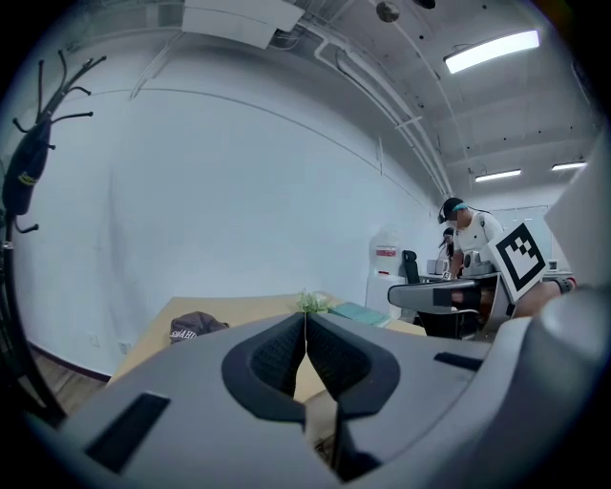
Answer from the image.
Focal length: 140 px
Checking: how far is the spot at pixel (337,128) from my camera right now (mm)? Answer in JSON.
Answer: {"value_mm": 1407}
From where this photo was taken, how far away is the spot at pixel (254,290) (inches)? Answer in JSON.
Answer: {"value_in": 35.8}
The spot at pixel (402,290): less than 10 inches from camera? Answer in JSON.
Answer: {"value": true}
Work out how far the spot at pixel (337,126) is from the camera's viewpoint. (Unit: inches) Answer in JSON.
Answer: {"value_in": 55.5}
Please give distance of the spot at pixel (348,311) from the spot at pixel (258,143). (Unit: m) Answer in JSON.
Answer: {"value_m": 1.262}
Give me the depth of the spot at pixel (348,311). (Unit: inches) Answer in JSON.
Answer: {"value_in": 26.0}
